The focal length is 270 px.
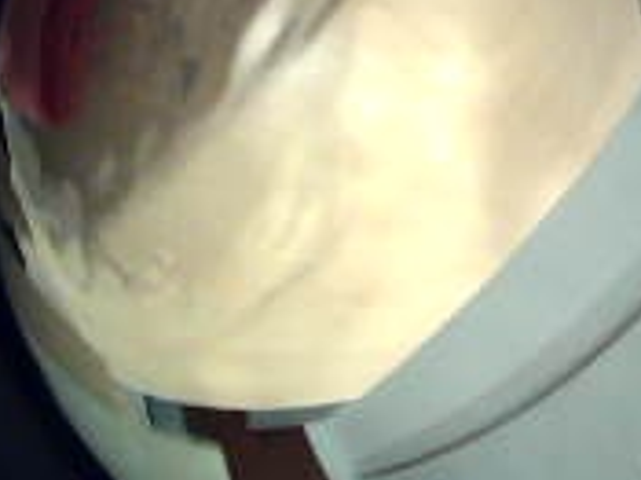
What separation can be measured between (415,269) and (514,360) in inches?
26.14

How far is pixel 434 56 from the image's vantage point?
8.2 centimetres

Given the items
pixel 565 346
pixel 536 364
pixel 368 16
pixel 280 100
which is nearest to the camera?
pixel 368 16

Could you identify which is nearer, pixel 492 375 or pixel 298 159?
pixel 298 159

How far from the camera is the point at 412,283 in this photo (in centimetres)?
20.3

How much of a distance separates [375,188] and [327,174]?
0.024 meters

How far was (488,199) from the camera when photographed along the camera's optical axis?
0.151 meters

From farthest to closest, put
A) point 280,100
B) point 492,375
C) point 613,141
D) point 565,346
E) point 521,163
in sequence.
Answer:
point 492,375, point 565,346, point 613,141, point 521,163, point 280,100

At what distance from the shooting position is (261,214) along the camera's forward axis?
5.12 inches

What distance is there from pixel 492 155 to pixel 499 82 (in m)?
0.045

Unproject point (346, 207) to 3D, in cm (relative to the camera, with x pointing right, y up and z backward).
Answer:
(1.2, 1.5, -13.4)

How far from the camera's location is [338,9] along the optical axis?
70 millimetres

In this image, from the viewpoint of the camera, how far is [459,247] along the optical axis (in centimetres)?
18.3

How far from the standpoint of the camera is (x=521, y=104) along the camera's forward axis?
0.100m

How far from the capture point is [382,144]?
0.110 meters

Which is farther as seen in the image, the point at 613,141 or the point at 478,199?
the point at 613,141

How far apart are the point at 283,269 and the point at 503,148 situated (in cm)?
13.6

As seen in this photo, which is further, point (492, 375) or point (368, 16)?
point (492, 375)

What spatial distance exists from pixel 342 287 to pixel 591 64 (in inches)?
8.27

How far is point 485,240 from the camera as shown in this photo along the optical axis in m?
0.186

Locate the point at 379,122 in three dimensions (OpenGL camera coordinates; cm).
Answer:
(2.0, 4.5, -10.2)

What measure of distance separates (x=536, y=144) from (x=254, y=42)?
6.21 inches

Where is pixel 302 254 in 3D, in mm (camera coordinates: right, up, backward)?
(-9, -7, -154)
